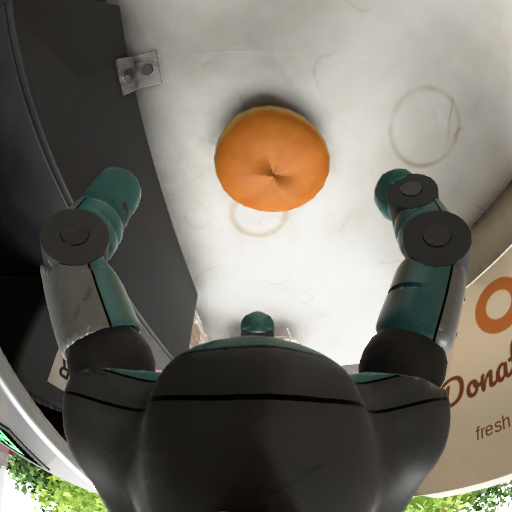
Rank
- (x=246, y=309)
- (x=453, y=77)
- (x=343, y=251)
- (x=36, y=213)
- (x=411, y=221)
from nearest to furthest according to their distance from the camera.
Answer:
1. (x=411, y=221)
2. (x=36, y=213)
3. (x=453, y=77)
4. (x=343, y=251)
5. (x=246, y=309)

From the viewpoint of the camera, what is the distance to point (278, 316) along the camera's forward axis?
377 mm

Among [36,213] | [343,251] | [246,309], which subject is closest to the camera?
[36,213]

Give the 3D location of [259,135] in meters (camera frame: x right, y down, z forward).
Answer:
(0.002, -0.080, 0.160)

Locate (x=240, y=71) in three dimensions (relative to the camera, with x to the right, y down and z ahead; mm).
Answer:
(-11, -134, 157)

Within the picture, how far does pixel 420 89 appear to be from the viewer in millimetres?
154

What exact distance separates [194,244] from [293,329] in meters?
0.222

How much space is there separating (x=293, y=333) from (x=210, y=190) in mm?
283

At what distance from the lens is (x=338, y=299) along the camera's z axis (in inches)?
13.72

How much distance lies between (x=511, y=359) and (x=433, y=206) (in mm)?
191

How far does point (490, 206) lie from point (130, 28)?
405 millimetres

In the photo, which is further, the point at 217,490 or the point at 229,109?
the point at 229,109

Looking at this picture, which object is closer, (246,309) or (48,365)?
(48,365)

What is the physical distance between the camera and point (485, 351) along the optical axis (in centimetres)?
16.3

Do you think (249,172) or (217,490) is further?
(249,172)

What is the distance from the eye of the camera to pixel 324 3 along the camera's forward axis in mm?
116

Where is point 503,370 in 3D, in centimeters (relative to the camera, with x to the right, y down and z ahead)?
(20.4, 9.4, 13.1)

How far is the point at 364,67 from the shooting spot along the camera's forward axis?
0.149 m

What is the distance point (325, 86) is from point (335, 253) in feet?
0.586

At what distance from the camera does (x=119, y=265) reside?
0.150 m

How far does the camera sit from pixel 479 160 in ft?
0.620

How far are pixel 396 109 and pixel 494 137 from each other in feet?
0.420

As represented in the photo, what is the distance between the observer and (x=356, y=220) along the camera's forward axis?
0.829ft
